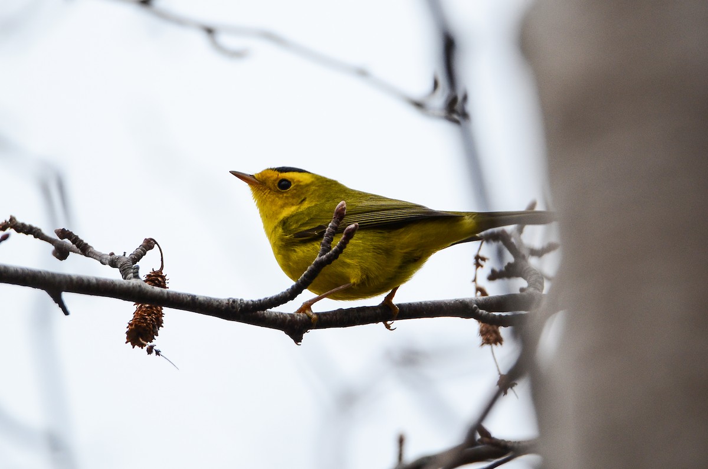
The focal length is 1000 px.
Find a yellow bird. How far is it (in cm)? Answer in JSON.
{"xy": [375, 235], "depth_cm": 36.8}
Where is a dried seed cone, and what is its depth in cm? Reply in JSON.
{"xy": [146, 316], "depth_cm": 28.9}
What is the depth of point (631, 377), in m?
0.170
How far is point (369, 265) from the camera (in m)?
0.359
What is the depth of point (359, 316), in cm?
33.4
